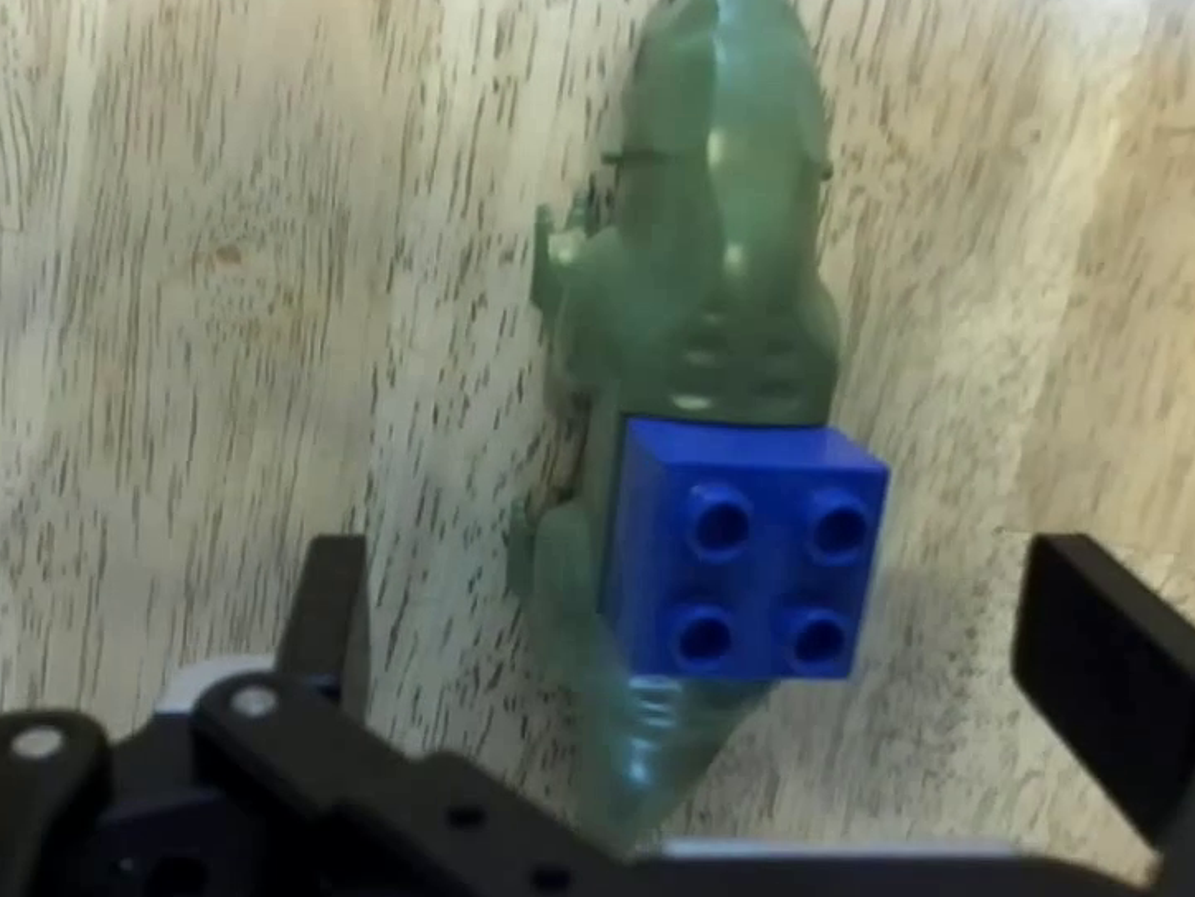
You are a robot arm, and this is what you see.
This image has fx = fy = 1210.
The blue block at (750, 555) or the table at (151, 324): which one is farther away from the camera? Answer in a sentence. Of the pair the blue block at (750, 555) and the table at (151, 324), the one farther out is the table.
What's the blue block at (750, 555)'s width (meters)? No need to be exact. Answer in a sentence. The span of the blue block at (750, 555) from edge to edge is 0.04 m.
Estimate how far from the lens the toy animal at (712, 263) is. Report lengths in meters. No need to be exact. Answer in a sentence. The camera is separated from the toy animal at (712, 263) by 0.17 m.
